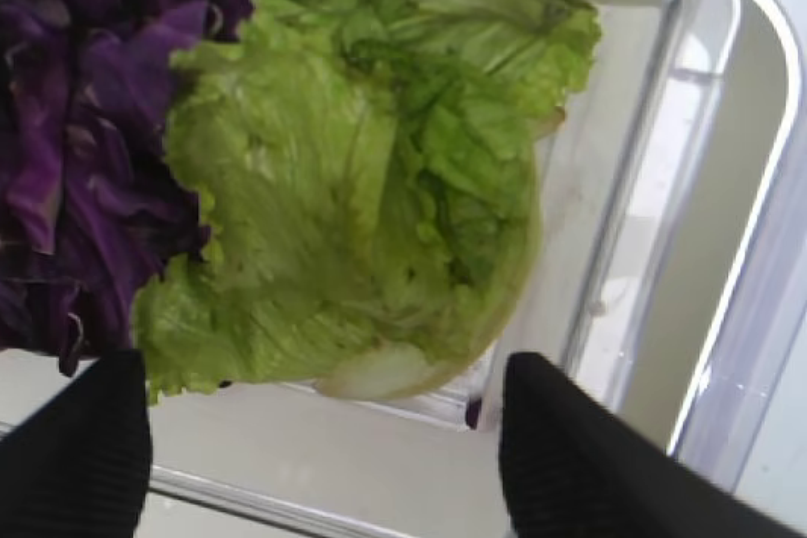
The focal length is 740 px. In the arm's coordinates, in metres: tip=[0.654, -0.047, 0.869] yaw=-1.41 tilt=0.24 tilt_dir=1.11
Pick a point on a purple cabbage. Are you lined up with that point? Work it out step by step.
Purple cabbage: at (14, 84)
Going straight down, the gripper lands at: (367, 299)
Offset right in the image ~ -0.088 m
Offset up in the image ~ 0.046 m
Image right, in the arm's axes = (cos(yaw), sin(yaw)) = (cos(-1.41), sin(-1.41)) = (0.160, -0.987)
Image up, in the arm's axes = (-sin(yaw), cos(yaw)) = (0.987, 0.160)
Move = offset right * image right + offset up * image up = -0.088 * (0.160, -0.987) + 0.046 * (0.987, 0.160) = (0.031, 0.094) m
Goal = tip + move = (0.654, -0.047) + (0.031, 0.094) = (0.685, 0.047) m
Distance to move = sqrt(0.031**2 + 0.094**2) = 0.099 m
Lined up (within 0.02 m)? 0.099 >= 0.02, so no
